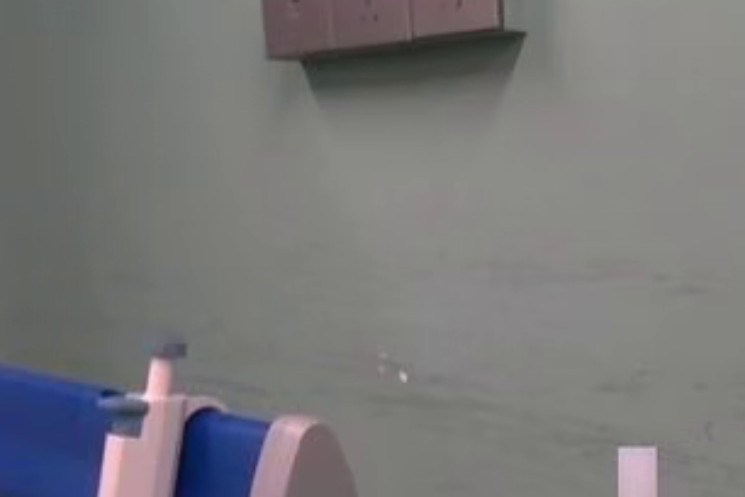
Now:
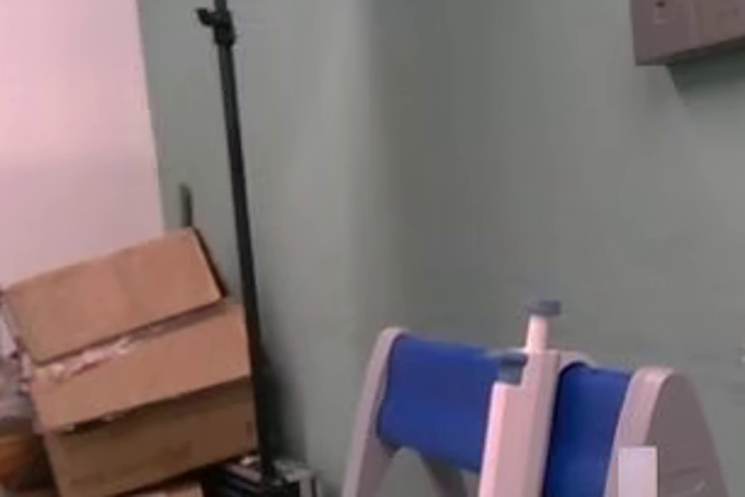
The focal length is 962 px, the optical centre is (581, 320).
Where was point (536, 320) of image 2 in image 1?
[159, 363]
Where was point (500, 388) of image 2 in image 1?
[115, 441]
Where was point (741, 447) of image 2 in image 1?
[377, 459]
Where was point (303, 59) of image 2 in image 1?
out of view
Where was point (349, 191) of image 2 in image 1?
out of view
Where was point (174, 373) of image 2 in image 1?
out of view
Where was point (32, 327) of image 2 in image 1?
out of view
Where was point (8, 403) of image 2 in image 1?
out of view
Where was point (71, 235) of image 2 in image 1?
out of view
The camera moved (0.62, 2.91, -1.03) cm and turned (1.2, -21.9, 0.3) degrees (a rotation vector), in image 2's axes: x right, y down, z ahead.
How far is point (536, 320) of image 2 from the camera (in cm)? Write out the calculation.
Match in image 1: (159, 363)
Lens distortion: small
Without the rotation = (159, 363) rotated by (-1.2, 21.9, -0.3) degrees = (551, 380)
Disparity in y = 380 − 320 = 60 px
Pixels from centre = 380 − 320 = 60 px
Depth = (focal length × move down − pixels from centre × move ahead) / disparity = (962 × 2.91 − 60 × (-1.03)) / 60 = (2799.42 − (-61.8)) / 60 = 2861.22 / 60 = 47.7 cm
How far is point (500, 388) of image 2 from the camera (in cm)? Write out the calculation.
Match in image 1: (115, 441)
Lens distortion: small
Without the rotation = (115, 441) rotated by (-1.2, 21.9, -0.3) degrees = (515, 450)
Disparity in y = 450 − 388 = 62 px
Pixels from centre = 450 − 320 = 130 px
Depth = (focal length × move down − pixels from centre × move ahead) / disparity = (962 × 2.91 − 130 × (-1.03)) / 62 = (2799.42 − (-133.9)) / 62 = 2933.32 / 62 = 47.3 cm
